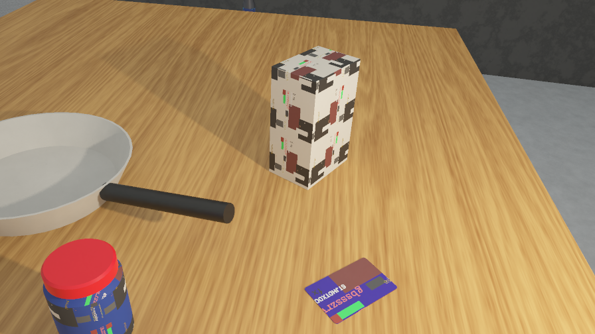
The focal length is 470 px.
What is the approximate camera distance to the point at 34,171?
0.635 metres

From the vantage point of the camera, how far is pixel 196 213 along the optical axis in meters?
0.497

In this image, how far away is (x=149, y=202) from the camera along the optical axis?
1.714ft

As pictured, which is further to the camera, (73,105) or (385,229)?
(73,105)

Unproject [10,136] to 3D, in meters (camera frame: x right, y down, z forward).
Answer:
(-0.403, -0.043, 0.665)

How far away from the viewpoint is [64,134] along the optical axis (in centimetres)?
69.0

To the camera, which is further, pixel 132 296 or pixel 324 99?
pixel 324 99

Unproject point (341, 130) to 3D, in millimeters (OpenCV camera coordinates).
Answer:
(61, -50, 654)

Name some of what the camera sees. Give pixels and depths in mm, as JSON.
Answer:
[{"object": "card", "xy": [350, 289], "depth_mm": 499}, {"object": "jar", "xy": [87, 289], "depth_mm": 370}, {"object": "box", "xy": [311, 114], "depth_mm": 576}]

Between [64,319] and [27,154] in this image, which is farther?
[27,154]

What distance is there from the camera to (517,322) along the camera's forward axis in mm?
476

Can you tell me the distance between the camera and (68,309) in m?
0.374

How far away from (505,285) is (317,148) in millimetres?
272

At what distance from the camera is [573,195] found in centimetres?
218.2

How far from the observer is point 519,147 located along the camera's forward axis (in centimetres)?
76.5

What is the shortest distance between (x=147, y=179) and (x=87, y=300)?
0.282 metres

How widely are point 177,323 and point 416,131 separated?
506mm

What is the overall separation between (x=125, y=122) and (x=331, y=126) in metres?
0.352
